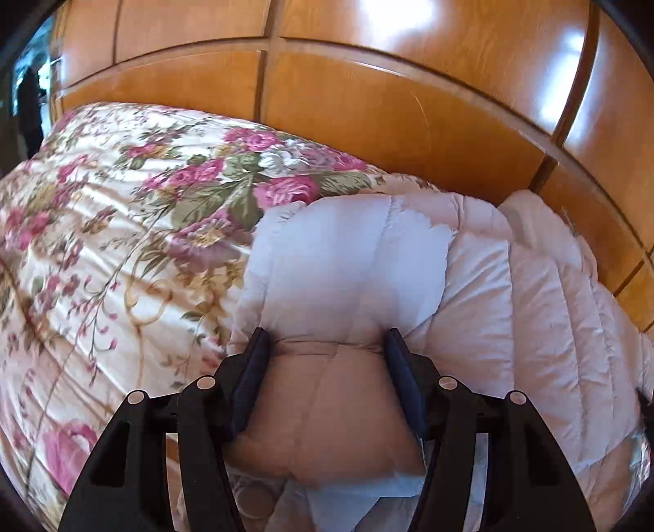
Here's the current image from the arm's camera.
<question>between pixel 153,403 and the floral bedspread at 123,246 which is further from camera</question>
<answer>floral bedspread at 123,246</answer>
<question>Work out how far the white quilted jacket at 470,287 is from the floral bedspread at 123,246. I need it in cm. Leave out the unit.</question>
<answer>22.4</answer>
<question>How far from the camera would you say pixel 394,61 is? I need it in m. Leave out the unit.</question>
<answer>0.200</answer>
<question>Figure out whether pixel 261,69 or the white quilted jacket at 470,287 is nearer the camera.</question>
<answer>white quilted jacket at 470,287</answer>
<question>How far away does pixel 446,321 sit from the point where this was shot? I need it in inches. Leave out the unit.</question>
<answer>4.2</answer>
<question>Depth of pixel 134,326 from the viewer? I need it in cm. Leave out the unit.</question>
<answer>10.7</answer>
